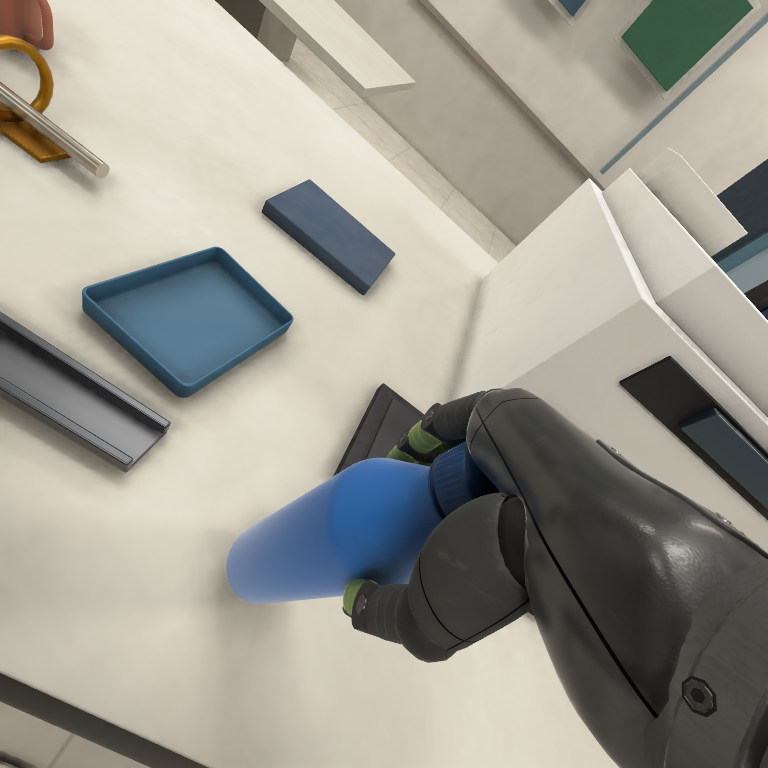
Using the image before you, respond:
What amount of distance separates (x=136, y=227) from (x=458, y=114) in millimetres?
3908

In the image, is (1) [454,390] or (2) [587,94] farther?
(2) [587,94]

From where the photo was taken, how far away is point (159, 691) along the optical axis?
265 mm

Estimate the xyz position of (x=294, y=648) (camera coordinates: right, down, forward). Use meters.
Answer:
(-0.080, 0.238, 0.325)

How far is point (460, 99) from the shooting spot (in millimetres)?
3340

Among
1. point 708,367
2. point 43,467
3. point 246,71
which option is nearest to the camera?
point 43,467

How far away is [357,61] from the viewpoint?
171.4cm

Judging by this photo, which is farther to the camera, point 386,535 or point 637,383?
point 637,383

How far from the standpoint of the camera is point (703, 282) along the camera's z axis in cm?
38.2

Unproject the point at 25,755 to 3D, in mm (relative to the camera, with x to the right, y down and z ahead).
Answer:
(-643, 667, 649)

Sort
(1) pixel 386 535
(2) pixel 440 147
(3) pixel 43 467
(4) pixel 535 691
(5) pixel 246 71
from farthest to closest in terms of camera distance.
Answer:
(2) pixel 440 147 → (5) pixel 246 71 → (4) pixel 535 691 → (3) pixel 43 467 → (1) pixel 386 535

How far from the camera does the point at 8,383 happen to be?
28.8 cm

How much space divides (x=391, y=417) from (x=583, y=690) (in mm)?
442

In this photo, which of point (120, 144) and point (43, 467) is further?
point (120, 144)

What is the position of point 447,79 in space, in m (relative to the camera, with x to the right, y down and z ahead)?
(0.575, -2.759, 3.279)

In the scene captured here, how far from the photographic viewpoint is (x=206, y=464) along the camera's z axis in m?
0.362

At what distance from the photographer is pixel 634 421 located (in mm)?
480

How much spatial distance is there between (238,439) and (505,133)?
4063mm

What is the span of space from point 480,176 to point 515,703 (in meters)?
4.176

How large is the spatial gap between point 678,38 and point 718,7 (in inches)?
9.07

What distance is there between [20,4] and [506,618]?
81.9 cm

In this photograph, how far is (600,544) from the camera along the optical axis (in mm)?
68

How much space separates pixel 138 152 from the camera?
0.524 m
